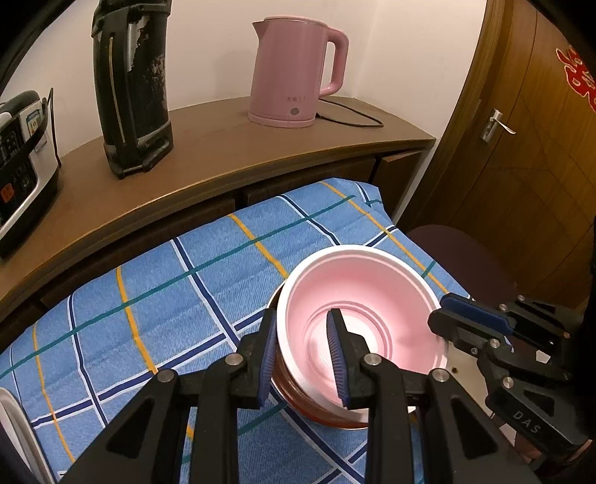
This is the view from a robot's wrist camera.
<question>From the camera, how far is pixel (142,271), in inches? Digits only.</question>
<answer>8.1</answer>
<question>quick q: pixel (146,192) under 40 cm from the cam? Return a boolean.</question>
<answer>true</answer>
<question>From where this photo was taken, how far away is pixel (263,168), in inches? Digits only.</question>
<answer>11.5</answer>
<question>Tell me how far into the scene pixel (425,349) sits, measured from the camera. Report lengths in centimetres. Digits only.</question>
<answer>13.2</answer>
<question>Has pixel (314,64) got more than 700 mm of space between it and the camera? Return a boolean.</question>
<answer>false</answer>
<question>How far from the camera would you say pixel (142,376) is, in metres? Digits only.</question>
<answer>0.142</answer>
